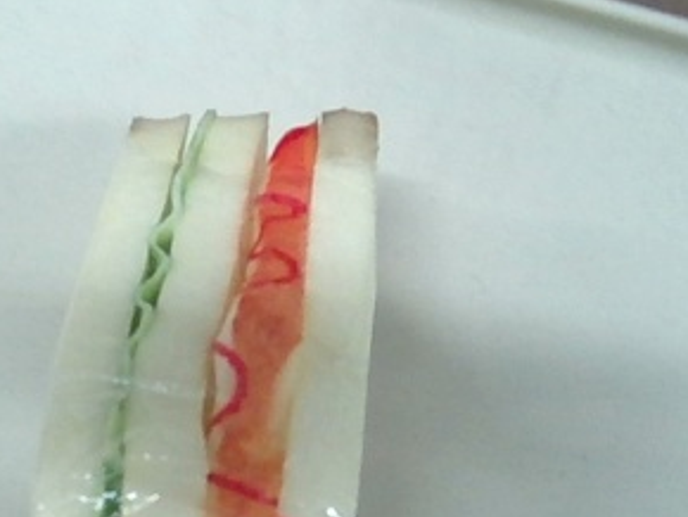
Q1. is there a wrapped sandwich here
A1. yes

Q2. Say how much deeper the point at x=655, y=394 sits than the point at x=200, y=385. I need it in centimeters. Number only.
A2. 11.7

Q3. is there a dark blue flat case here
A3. no

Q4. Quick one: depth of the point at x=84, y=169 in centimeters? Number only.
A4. 22.4

